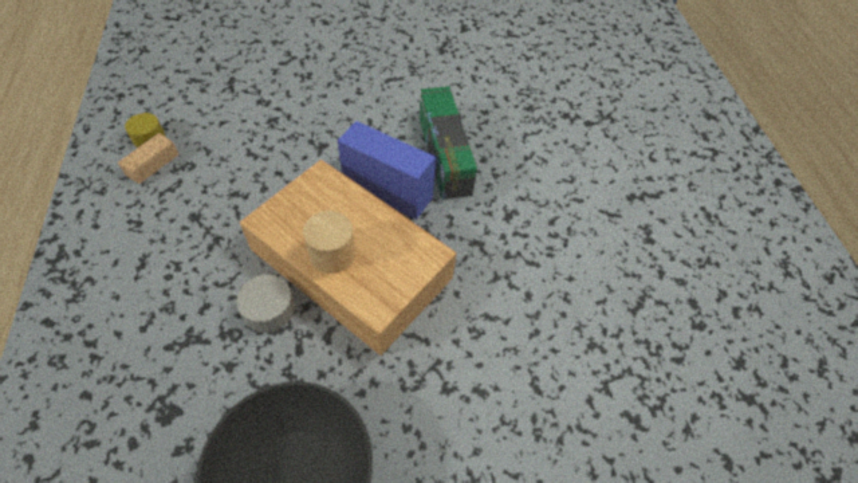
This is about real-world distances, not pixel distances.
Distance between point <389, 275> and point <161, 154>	29.3 centimeters
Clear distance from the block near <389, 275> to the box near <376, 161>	1.6 centimeters
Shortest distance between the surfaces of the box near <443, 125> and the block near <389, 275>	6.7 centimeters
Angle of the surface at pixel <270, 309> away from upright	89°
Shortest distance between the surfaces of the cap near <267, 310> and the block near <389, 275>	0.8 centimeters
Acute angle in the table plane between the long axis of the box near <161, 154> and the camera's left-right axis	55°
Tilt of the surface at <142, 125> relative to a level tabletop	1°
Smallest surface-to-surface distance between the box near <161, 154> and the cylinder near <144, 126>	0.6 centimeters
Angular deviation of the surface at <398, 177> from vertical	1°
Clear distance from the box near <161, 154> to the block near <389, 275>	15.0 centimeters
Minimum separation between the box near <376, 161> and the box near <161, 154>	18.3 centimeters
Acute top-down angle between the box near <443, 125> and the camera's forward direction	15°
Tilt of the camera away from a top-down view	34°
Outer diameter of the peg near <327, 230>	4.0 centimeters
